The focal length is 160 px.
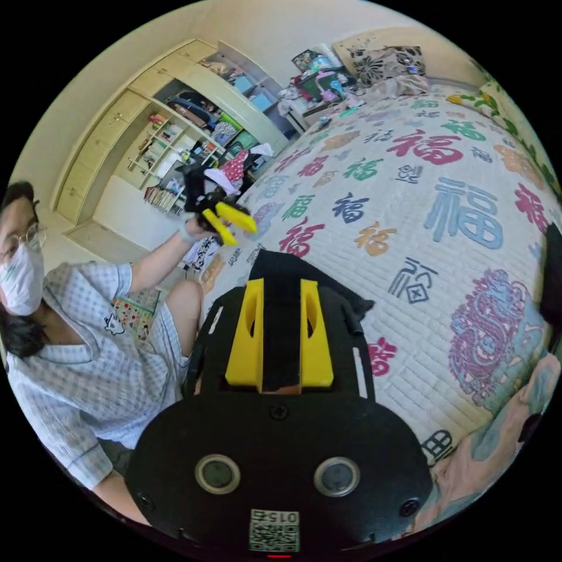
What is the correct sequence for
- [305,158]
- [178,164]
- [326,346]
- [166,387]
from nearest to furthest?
1. [326,346]
2. [166,387]
3. [305,158]
4. [178,164]

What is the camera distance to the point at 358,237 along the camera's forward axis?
265mm

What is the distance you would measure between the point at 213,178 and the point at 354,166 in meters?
1.177

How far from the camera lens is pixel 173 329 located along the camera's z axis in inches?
20.63

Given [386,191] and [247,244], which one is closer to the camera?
[386,191]

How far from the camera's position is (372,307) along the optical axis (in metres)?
0.207

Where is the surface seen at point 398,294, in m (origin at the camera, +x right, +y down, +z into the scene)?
(0.158, 0.011, 0.188)

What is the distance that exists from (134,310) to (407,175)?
222.1 centimetres

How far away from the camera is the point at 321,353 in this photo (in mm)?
68

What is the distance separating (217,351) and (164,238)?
10.420ft

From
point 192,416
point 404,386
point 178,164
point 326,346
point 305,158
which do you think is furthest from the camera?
point 178,164

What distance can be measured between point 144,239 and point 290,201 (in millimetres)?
3018

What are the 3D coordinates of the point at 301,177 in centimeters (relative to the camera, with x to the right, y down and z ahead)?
(7.1, -39.1, 51.6)

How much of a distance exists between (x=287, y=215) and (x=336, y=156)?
28.7cm

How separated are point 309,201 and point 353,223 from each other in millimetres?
177

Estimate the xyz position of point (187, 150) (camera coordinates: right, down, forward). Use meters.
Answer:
(-1.456, -2.097, 1.780)

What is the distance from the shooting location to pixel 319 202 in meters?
0.375

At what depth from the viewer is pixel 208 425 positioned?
3.9 centimetres

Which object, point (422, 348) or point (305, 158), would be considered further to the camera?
point (305, 158)

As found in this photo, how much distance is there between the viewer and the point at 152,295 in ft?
5.705

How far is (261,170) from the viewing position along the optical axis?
6.883ft

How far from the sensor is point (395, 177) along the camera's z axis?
0.252m

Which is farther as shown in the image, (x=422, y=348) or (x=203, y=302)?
(x=203, y=302)
